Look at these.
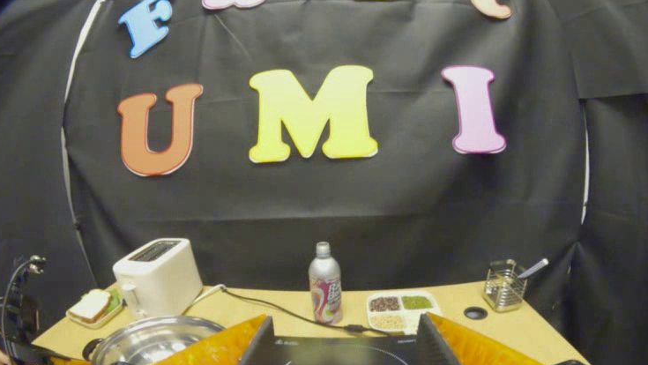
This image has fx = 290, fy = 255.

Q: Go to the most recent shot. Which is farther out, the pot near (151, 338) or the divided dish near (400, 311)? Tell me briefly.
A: The divided dish sits farther back.
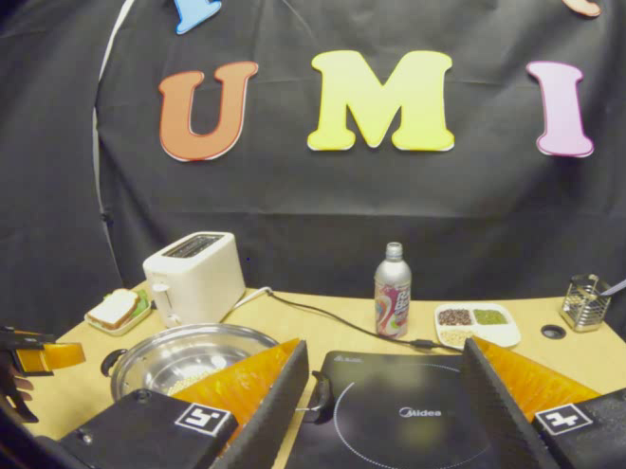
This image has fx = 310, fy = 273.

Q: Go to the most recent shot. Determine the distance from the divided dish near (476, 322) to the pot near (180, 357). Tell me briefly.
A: Best guess: 0.552 m.
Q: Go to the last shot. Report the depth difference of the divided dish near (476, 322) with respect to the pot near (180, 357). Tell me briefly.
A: It's 0.070 m deeper.
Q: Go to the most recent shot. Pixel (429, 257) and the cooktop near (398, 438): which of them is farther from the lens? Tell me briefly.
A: The more distant is pixel (429, 257).
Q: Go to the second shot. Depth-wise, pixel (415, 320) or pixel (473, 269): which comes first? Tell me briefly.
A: That's pixel (415, 320).
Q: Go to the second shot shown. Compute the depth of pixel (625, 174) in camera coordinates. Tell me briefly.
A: About 0.491 m from the camera.
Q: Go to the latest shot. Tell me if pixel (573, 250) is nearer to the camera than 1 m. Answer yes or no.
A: yes
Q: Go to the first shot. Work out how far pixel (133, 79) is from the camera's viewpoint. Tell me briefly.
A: I'd estimate 0.765 m.
